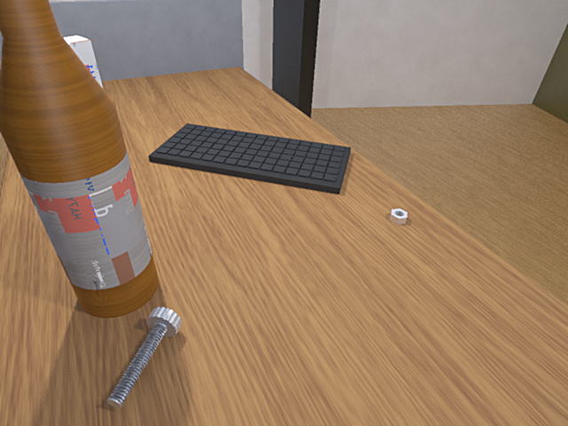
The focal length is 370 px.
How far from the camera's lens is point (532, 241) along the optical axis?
1.763m

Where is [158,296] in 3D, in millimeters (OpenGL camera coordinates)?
(-126, -84, -369)

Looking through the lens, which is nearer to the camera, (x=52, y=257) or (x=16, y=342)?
(x=16, y=342)

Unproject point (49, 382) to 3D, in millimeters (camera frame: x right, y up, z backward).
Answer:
(-189, -136, -297)

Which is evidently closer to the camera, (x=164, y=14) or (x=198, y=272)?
(x=198, y=272)

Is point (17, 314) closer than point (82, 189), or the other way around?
point (82, 189)

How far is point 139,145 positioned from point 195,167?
0.448 ft

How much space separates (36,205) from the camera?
276mm

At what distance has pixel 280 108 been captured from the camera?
780 millimetres

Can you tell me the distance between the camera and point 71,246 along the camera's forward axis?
0.292m

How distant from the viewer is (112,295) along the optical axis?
33.1cm

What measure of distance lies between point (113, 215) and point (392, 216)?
33.1 centimetres

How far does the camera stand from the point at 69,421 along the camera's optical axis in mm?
274

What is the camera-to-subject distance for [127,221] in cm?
30.6

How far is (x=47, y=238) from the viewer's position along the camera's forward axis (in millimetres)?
433

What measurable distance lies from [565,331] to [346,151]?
1.214ft

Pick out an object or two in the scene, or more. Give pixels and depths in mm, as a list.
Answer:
- nut (398, 216): 471 mm
- bolt (160, 327): 318 mm
- keyboard (256, 157): 571 mm

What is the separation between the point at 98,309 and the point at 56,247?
73 millimetres
